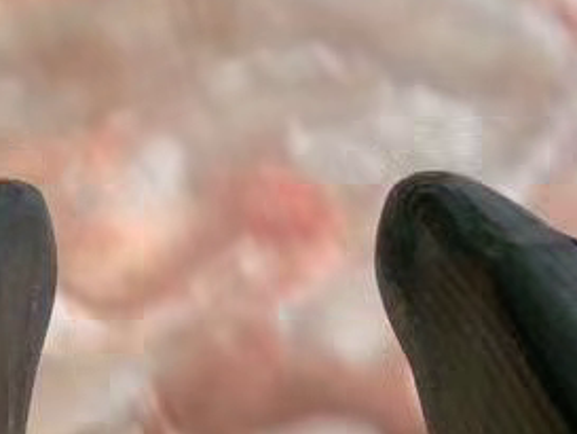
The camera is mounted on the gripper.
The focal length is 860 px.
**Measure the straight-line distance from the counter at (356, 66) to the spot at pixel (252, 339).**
17.0 centimetres

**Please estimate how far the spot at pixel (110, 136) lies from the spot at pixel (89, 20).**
11.0 centimetres

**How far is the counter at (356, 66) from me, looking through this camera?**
39.4 centimetres

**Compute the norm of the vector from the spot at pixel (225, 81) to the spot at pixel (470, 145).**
10.9 centimetres

